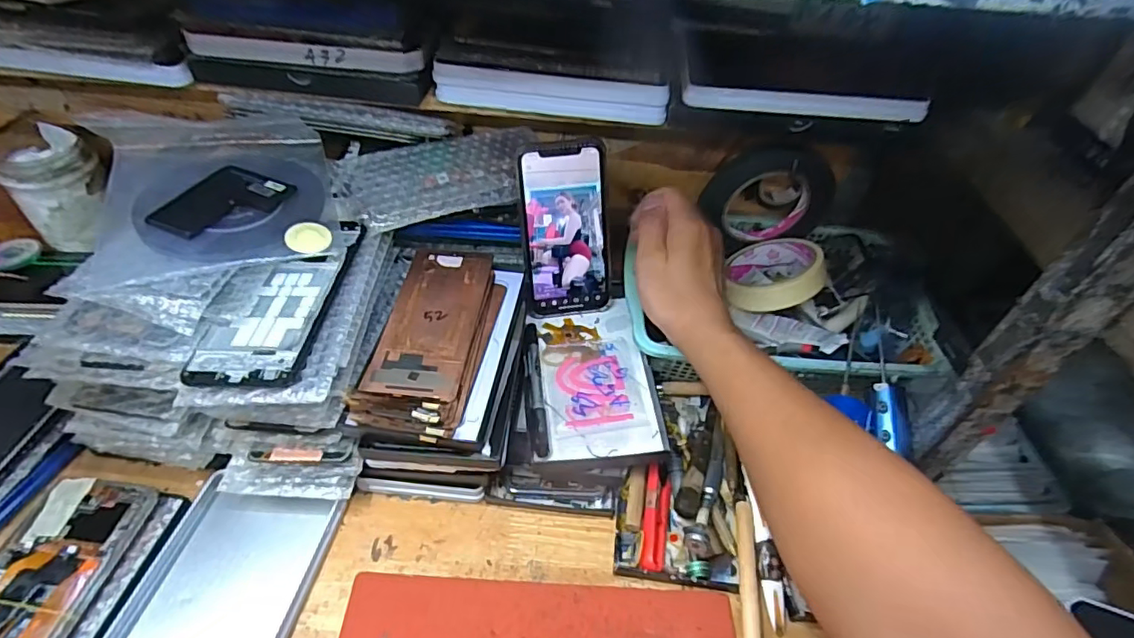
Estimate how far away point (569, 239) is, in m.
0.490
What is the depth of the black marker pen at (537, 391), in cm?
45.9
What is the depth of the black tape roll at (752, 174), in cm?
53.7
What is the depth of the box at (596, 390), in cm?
47.8
